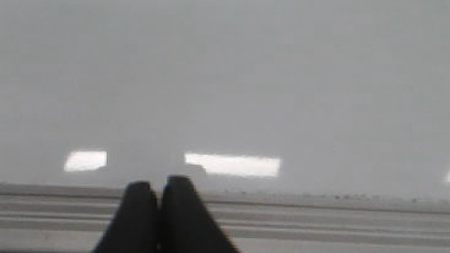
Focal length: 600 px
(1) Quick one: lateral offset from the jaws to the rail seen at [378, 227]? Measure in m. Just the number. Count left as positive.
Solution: -0.063
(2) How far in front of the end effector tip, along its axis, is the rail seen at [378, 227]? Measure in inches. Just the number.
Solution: 1.8
